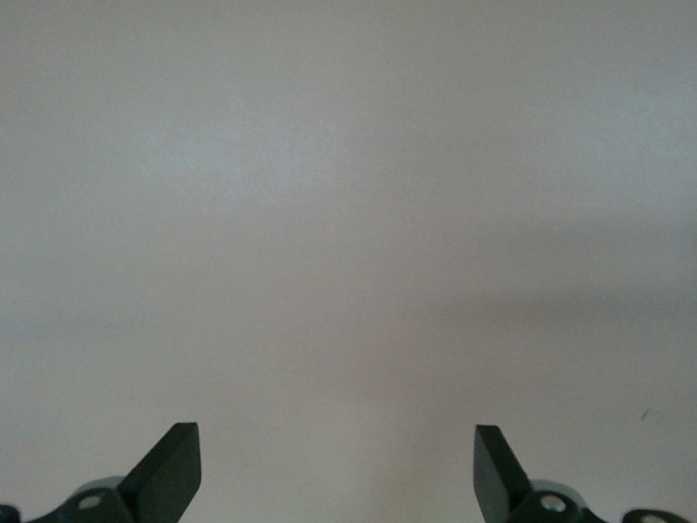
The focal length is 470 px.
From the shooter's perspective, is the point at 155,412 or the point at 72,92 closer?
the point at 72,92

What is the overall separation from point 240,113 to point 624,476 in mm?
719

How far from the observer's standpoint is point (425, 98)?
1.896 feet

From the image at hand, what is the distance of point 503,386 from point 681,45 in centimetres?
47.0

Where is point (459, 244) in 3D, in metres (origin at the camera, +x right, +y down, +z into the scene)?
(0.143, -0.022, 0.600)

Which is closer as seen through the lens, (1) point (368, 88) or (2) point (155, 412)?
(1) point (368, 88)

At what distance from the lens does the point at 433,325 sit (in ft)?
2.036

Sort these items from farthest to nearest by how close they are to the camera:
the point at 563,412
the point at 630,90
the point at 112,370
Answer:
the point at 112,370, the point at 563,412, the point at 630,90

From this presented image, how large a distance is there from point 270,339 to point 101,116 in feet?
1.205

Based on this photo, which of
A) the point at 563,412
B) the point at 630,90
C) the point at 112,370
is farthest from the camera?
the point at 112,370

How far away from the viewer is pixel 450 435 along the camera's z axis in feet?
2.110

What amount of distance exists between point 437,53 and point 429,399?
0.449 m

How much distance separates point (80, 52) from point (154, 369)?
431mm

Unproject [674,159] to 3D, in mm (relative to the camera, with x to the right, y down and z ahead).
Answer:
(402, -125, 559)

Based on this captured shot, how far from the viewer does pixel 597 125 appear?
562 mm

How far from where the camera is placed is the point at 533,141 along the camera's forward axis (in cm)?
57.2

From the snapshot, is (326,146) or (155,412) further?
(155,412)

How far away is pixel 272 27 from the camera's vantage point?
585 mm

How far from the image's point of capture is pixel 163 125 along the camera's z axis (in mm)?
618

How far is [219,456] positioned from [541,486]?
1.529 ft

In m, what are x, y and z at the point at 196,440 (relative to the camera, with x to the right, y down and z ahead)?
(-0.051, 0.060, 0.155)

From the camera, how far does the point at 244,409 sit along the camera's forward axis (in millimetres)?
669

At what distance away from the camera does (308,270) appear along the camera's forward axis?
62.7 centimetres
